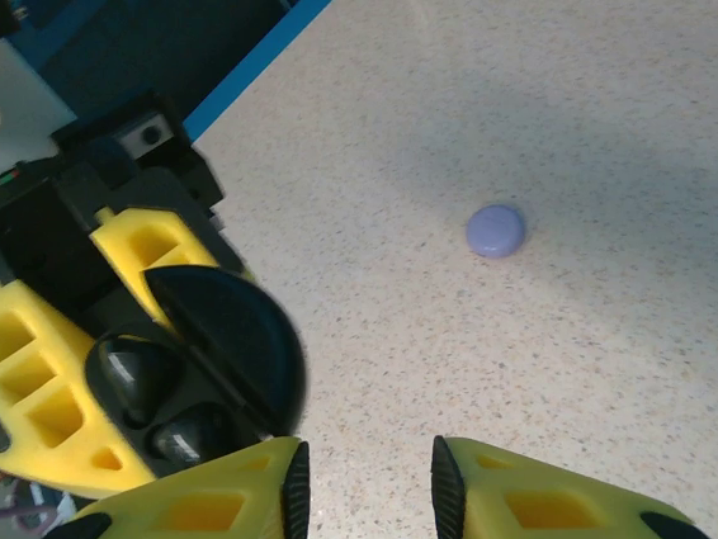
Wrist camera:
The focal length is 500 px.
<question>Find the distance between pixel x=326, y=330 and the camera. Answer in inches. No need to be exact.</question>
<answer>About 18in from the camera.</answer>
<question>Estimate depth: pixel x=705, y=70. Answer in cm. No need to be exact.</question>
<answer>About 43cm.</answer>
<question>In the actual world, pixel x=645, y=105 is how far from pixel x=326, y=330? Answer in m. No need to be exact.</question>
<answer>Around 0.35m.</answer>
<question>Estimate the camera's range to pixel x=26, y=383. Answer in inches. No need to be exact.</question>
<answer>4in.</answer>
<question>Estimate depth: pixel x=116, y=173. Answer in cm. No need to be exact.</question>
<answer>Somewhere near 13cm.</answer>
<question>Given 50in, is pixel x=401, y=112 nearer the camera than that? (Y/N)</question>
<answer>Y</answer>
